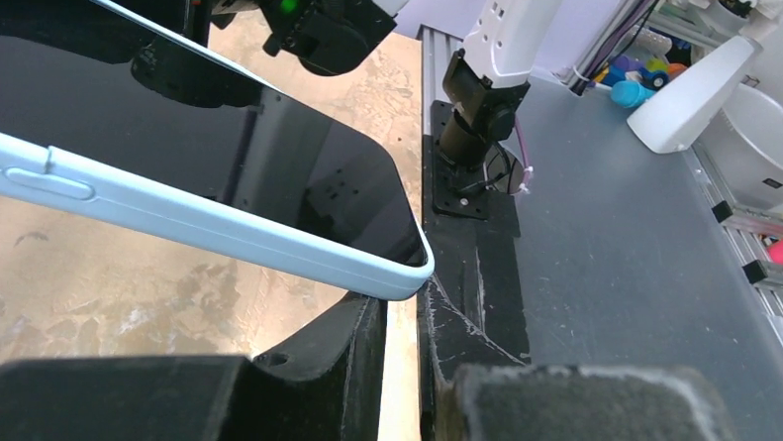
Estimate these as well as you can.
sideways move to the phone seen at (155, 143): left 2 inches
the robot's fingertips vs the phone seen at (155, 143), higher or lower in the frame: lower
